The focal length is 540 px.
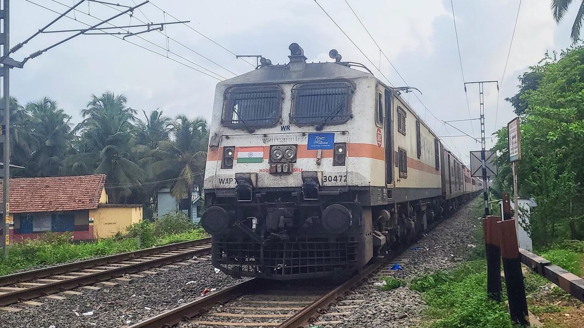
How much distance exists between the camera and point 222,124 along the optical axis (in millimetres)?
8953

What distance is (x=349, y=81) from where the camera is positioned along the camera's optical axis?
8672 millimetres

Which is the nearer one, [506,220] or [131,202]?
[506,220]

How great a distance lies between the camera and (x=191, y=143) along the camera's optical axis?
4131 centimetres

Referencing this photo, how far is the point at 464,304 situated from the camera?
20.4 feet

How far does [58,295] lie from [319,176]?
15.1 feet

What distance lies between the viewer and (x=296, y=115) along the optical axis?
28.5ft

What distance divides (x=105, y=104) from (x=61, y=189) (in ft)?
54.8

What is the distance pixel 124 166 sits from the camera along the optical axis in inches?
1594

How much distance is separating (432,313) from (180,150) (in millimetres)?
36167

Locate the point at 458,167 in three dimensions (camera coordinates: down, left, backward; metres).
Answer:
(0.21, -8.76, -28.56)

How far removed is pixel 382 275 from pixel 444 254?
327 cm

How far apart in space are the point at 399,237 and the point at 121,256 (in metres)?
6.35

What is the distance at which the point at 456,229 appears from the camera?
1838 cm

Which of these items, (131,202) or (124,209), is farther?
(131,202)

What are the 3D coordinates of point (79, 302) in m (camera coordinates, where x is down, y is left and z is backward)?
(2.07, 3.19, -8.12)

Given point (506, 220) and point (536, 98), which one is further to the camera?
point (536, 98)

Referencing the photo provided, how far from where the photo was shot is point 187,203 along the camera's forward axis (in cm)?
4188

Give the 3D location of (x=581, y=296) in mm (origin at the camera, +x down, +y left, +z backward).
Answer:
(920, -2007, -3750)

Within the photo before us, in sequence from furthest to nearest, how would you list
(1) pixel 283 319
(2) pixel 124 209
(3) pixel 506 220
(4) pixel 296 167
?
(2) pixel 124 209
(4) pixel 296 167
(1) pixel 283 319
(3) pixel 506 220

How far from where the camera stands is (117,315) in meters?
7.16

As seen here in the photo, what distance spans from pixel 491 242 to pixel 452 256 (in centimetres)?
571

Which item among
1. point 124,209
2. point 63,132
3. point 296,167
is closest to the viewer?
point 296,167
